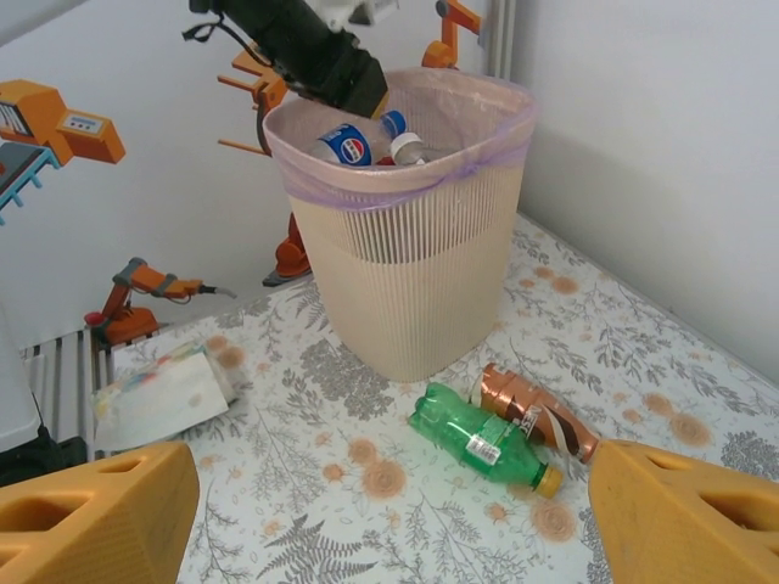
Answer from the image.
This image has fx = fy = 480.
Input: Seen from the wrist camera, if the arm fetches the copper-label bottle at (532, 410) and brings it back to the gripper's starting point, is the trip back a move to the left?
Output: yes
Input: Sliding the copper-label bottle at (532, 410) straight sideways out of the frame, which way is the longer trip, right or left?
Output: left
